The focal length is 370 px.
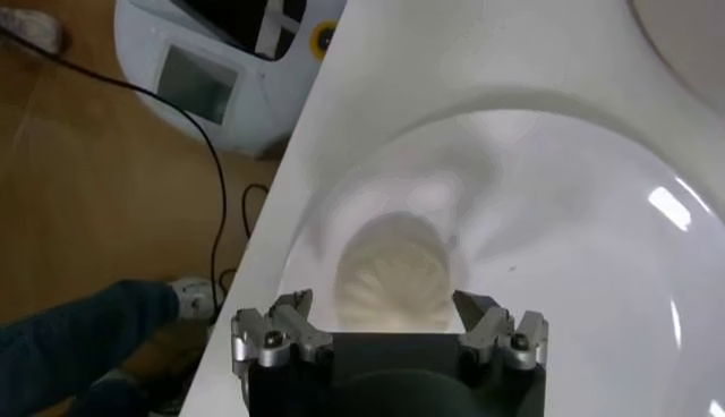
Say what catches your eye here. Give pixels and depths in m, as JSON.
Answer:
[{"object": "bun", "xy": [394, 281], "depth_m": 0.228}]

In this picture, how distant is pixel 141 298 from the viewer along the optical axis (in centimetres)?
91.6

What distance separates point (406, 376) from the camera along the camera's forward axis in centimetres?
13.4

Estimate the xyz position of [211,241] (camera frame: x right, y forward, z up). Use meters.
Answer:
(-0.449, 1.067, -0.091)

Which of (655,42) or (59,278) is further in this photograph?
(59,278)

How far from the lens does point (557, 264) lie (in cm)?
26.1

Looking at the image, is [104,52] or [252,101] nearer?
[252,101]

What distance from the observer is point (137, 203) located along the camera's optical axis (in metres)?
1.086

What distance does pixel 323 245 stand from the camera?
0.845 ft

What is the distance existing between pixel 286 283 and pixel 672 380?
278 millimetres

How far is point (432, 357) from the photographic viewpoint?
147 mm

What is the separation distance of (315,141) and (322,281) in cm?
10.3

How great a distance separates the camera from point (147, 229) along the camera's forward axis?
108.4 cm

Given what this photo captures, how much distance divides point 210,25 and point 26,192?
0.884m

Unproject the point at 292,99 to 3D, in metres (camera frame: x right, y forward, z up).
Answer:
(-0.162, 0.814, 0.244)

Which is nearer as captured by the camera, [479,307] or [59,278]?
[479,307]

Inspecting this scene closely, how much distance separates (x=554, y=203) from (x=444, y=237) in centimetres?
7.9

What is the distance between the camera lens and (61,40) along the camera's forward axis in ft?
3.620
